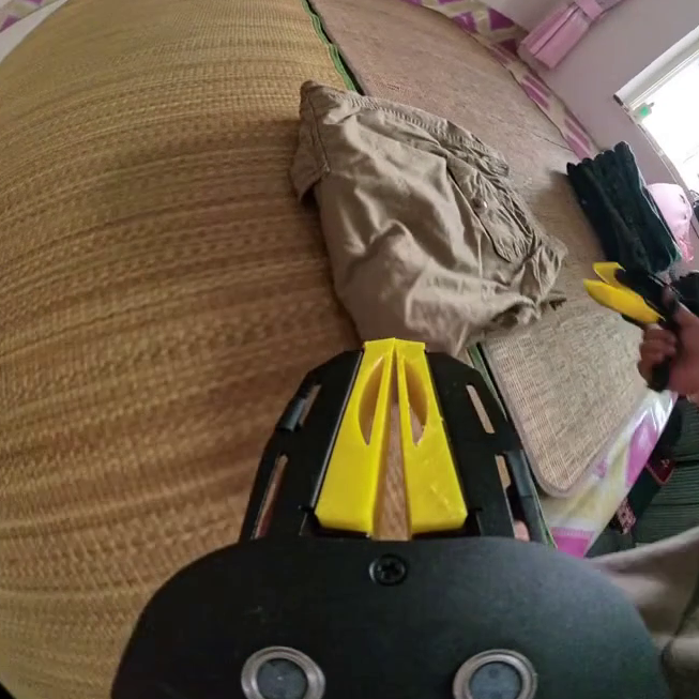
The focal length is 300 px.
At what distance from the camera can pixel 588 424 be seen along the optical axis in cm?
40.8

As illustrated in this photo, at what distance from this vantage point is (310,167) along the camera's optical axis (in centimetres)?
31.8

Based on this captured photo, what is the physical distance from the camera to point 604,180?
0.581 metres

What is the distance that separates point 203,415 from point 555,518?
46.5cm

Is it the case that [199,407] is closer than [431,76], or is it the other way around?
[199,407]

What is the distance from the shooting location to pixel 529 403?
14.68 inches

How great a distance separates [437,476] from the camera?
0.070 m

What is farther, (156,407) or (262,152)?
(262,152)

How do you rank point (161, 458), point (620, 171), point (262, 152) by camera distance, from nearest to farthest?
1. point (161, 458)
2. point (262, 152)
3. point (620, 171)

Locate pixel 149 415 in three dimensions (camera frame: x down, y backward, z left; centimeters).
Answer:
(5.8, -23.2, 17.7)

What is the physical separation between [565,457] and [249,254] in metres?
0.511

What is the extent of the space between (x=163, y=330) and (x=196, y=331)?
32mm

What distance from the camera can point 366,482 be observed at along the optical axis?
7.1cm

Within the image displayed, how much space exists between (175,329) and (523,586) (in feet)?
0.971

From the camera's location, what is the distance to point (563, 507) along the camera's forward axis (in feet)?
1.116

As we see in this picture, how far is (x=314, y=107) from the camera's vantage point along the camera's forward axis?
31.9cm

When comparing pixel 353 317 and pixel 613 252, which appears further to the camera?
pixel 613 252

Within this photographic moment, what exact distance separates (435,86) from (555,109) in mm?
1128

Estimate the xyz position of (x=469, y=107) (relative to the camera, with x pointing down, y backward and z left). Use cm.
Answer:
(-66.8, -62.1, -30.4)

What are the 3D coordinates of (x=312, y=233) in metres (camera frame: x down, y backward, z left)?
(-0.128, -0.324, 0.044)

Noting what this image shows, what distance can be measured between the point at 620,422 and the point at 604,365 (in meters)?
0.128

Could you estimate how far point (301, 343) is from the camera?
0.290 metres

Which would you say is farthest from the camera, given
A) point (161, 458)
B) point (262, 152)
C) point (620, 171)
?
point (620, 171)
